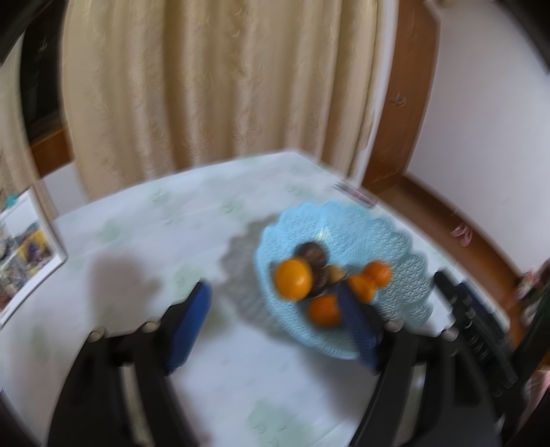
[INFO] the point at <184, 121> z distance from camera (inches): 19.1
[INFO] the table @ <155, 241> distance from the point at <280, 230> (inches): 7.5
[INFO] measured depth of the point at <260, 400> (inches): 5.9
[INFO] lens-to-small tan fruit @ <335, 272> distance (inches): 9.5
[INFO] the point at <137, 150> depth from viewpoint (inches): 17.5
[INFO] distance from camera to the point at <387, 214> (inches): 15.3
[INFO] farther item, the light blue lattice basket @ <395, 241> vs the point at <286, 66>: point at <286, 66>
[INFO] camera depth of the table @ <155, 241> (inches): 11.3
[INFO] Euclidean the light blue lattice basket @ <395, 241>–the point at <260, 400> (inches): 10.4
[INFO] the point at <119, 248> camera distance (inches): 10.4
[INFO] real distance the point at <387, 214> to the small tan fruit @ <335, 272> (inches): 9.1
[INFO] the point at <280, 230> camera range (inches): 10.4
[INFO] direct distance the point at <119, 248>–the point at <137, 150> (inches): 12.4
